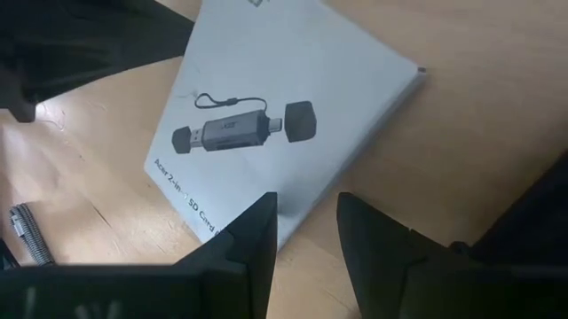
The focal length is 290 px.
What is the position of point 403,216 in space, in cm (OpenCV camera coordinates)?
(4.2, 2.0, 10.1)

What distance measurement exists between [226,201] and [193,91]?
5.7 centimetres

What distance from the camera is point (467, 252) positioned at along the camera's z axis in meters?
0.09

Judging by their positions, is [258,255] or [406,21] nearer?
[258,255]

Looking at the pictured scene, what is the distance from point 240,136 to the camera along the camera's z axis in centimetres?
13.1

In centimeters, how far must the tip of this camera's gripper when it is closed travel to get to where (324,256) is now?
2.7

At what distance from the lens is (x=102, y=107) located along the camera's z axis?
204 mm

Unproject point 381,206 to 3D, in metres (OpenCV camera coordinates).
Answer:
(0.035, 0.017, 0.104)

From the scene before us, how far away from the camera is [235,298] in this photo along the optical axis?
4.4cm

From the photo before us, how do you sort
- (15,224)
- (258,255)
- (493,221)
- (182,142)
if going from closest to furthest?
(258,255)
(493,221)
(182,142)
(15,224)

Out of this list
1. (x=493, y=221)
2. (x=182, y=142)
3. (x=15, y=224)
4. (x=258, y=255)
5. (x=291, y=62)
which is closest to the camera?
(x=258, y=255)

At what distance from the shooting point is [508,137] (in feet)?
0.26

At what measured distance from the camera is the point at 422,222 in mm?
97

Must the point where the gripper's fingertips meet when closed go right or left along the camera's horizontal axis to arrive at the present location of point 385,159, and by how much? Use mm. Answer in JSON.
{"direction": "right", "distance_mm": 25}

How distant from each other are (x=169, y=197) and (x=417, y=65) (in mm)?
145

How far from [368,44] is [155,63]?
12.3 cm

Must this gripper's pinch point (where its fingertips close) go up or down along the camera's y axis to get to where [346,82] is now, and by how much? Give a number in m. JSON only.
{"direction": "up", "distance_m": 0.045}

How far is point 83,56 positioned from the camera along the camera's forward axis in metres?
0.12

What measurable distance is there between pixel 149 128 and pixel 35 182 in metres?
0.24

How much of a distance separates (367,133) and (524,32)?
48 millimetres

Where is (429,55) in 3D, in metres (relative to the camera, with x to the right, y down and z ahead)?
(0.045, -0.032, 0.088)

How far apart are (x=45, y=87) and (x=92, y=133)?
10.6cm

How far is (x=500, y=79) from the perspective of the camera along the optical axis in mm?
79

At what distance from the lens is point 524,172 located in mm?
80

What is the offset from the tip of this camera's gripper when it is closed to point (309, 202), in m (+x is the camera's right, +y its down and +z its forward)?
(0.000, -0.001, 0.007)

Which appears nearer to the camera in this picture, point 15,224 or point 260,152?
point 260,152

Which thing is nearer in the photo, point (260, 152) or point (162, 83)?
point (260, 152)
